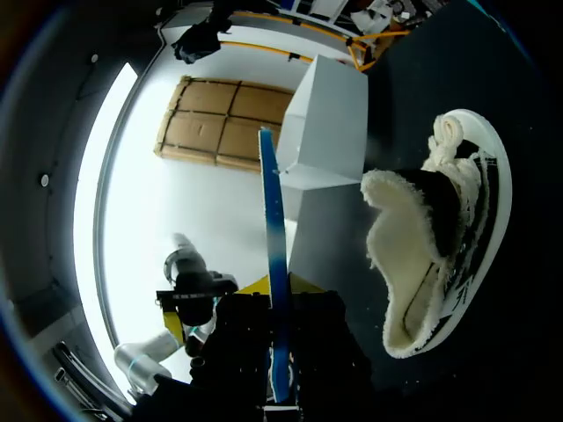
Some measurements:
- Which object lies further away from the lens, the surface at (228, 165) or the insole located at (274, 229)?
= surface at (228, 165)
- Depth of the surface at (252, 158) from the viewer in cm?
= 139
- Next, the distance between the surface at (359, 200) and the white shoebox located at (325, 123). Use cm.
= 17
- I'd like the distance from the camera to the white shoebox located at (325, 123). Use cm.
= 33
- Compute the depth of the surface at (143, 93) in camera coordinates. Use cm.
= 128
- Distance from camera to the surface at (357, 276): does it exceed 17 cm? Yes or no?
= yes
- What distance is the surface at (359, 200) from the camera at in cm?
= 35
